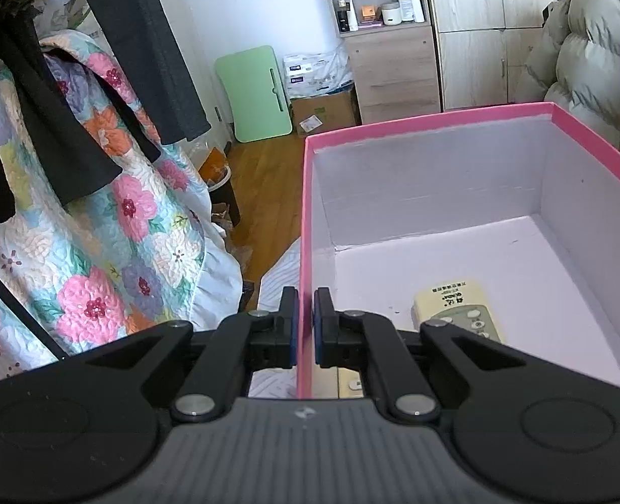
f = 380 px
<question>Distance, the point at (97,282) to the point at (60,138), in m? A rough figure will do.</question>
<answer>0.31</answer>
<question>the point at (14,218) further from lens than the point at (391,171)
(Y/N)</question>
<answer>Y</answer>
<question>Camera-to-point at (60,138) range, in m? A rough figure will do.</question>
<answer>0.62</answer>
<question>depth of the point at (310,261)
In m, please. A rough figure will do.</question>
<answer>0.17</answer>
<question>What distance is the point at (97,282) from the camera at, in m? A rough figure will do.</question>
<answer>0.63</answer>
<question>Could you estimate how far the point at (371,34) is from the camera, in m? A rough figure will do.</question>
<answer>1.61</answer>
